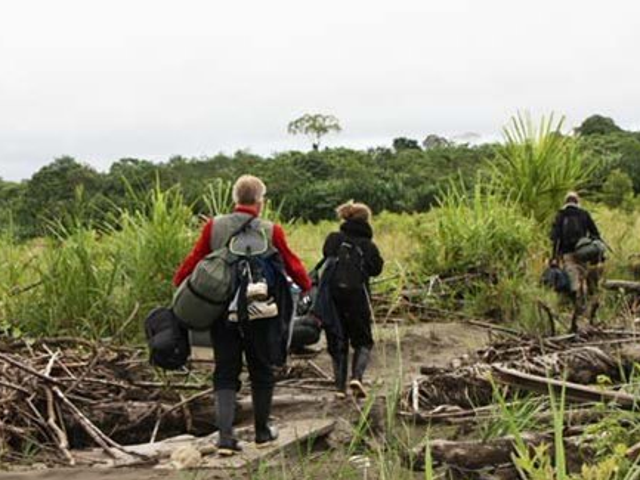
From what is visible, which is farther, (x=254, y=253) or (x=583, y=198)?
(x=583, y=198)

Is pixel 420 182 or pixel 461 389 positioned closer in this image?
pixel 461 389

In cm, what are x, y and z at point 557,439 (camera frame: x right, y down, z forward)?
(66, 55, 241)

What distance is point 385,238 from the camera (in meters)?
15.4

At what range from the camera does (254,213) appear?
559 cm

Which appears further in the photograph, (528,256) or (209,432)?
(528,256)

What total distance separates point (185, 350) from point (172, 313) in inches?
9.6

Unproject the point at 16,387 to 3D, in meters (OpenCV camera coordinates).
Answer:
(-1.94, 0.95, 5.78)

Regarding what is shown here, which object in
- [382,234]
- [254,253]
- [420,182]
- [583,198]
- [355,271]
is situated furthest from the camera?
[420,182]

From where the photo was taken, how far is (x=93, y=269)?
8.09m

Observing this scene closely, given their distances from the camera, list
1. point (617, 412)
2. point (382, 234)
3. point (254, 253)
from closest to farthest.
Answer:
point (617, 412) < point (254, 253) < point (382, 234)

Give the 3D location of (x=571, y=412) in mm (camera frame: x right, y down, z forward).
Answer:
(1096, 755, 3811)

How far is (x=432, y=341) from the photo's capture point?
8.78 m

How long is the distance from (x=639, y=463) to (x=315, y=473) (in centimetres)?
190

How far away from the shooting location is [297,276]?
565 cm

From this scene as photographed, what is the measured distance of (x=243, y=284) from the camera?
5.29 metres

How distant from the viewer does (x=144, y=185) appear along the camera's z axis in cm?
939

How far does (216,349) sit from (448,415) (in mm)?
1562

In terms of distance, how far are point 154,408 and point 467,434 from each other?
2498mm

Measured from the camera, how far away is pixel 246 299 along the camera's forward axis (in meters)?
5.29

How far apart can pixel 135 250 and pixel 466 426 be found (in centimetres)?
452

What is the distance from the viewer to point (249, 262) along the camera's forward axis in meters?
5.39

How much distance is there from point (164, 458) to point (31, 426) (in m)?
1.05
